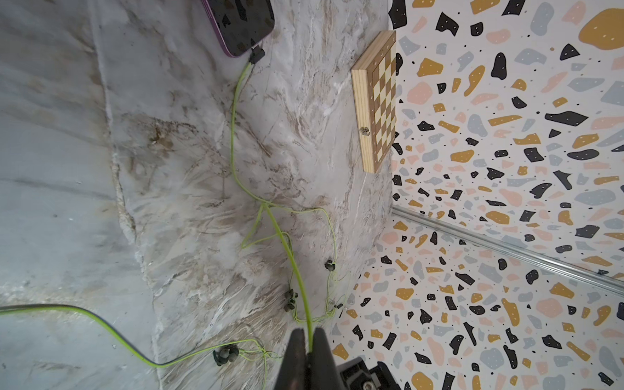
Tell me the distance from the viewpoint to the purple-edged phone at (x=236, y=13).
about 22.4 cm
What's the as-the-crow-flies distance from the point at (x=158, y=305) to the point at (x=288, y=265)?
about 22.4 cm
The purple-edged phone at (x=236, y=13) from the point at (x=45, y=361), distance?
about 31.4 cm
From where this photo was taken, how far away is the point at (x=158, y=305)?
about 24.7 cm
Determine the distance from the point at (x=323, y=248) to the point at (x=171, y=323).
about 33.0 cm
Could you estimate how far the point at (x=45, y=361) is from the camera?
about 18.1 cm
